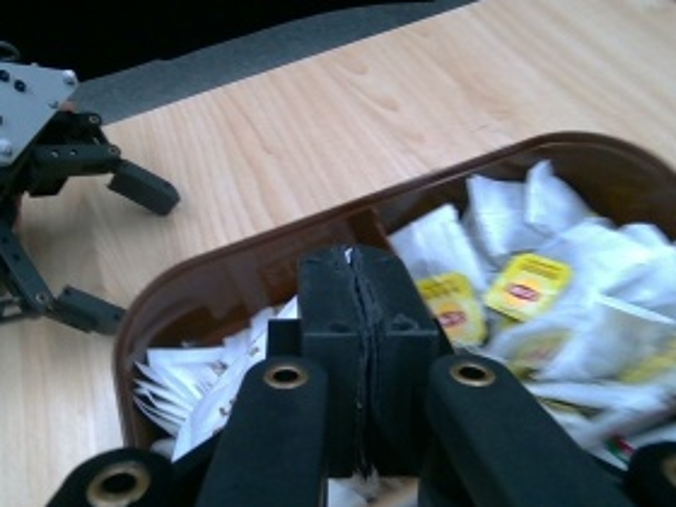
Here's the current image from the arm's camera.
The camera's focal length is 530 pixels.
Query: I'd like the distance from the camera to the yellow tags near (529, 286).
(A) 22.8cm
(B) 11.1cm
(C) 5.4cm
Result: (A)
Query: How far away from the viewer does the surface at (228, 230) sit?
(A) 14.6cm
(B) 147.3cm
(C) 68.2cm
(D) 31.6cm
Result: (D)
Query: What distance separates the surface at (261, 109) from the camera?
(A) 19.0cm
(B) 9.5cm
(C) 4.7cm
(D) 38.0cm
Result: (D)
